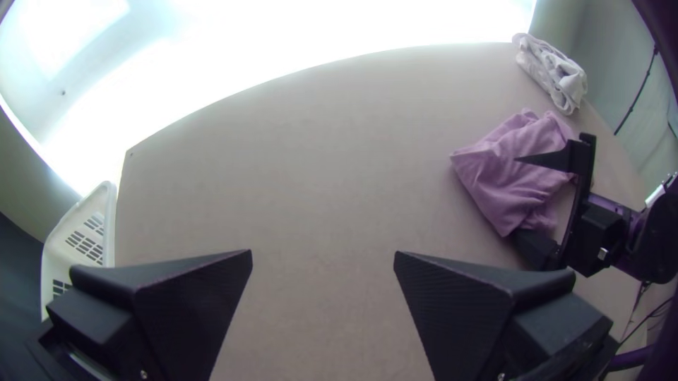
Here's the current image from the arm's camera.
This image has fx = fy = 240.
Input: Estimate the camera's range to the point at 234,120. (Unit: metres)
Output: 0.370
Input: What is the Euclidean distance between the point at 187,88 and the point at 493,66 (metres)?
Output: 0.739
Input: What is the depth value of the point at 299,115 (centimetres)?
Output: 35.5
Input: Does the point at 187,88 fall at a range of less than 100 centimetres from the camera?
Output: yes
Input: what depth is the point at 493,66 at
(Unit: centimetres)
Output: 41.1
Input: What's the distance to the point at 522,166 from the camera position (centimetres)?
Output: 23.5
